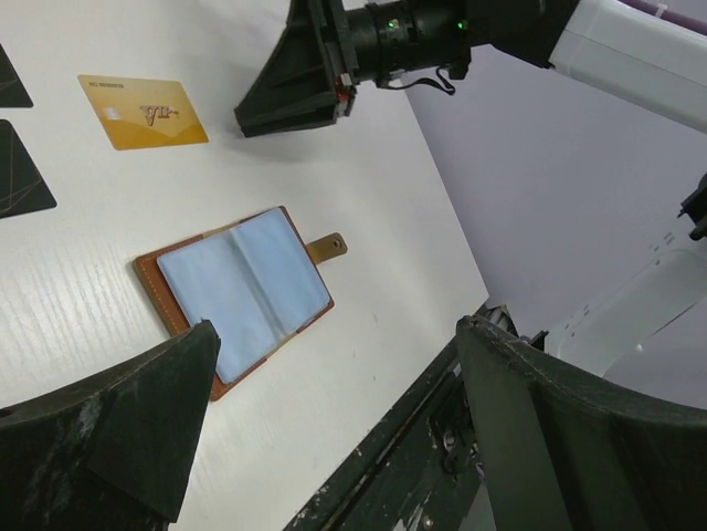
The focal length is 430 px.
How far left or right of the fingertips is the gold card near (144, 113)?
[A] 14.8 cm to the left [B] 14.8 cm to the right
[A] 14.8 cm to the left

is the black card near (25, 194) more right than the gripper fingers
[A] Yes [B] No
[B] No

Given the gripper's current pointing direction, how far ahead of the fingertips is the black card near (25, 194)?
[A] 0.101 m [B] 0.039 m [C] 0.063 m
[A] 0.101 m

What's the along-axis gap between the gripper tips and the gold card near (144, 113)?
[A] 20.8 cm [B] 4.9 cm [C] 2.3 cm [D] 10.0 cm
[A] 20.8 cm

